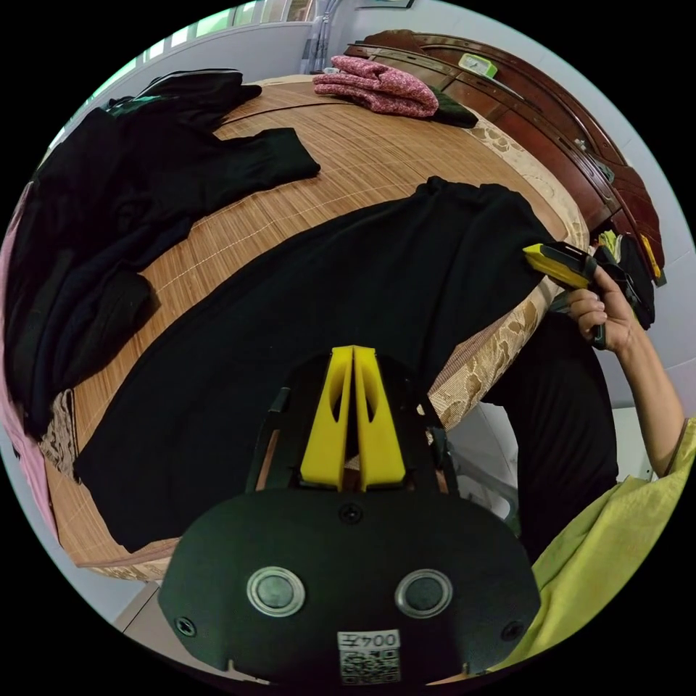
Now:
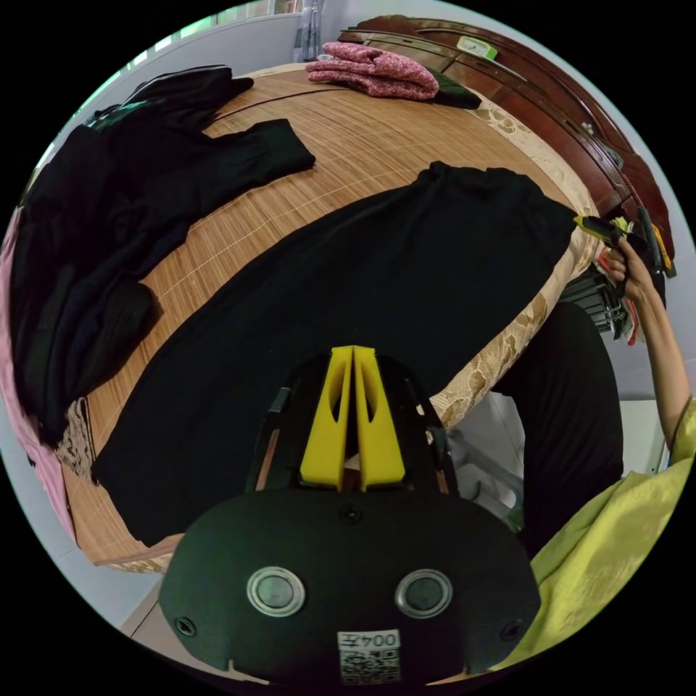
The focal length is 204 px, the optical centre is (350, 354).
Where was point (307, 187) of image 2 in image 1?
[311, 193]
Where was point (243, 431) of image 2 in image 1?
[237, 430]
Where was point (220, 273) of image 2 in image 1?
[222, 269]
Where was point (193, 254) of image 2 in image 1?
[195, 250]
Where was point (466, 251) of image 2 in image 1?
[461, 261]
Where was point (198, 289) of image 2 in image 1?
[198, 284]
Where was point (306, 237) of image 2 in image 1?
[309, 239]
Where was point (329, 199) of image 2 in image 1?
[332, 205]
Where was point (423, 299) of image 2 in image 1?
[420, 303]
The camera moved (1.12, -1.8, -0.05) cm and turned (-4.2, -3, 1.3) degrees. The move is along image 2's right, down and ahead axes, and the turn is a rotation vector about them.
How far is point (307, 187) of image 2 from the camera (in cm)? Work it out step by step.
In image 1: (311, 193)
Lens distortion: too large to triangulate
Depth by eye: about 26.6 cm
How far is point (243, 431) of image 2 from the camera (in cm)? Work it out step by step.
In image 1: (237, 430)
Lens distortion: too large to triangulate
Depth by eye: about 20.5 cm
